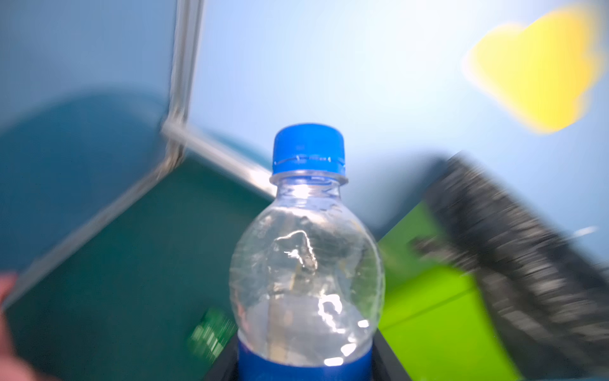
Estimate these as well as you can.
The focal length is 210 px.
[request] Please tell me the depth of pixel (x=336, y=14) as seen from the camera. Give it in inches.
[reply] Around 14.4 in.
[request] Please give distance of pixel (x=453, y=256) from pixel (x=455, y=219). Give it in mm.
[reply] Approximately 51 mm.
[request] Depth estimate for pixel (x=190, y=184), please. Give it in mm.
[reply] The depth is 537 mm.
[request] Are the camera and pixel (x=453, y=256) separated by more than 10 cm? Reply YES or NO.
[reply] YES.
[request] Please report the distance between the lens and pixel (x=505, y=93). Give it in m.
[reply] 0.395 m or so.
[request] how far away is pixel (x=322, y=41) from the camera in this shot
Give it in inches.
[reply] Somewhere near 15.4 in.
